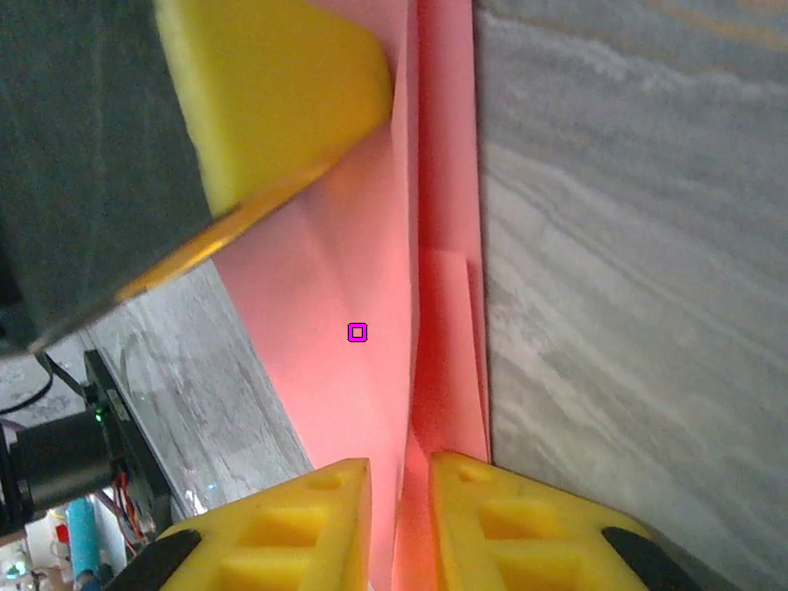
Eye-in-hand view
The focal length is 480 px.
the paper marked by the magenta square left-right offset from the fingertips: Left by 9 millimeters.
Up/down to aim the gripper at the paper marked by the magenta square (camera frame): Up.
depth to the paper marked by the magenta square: 108 millimeters.
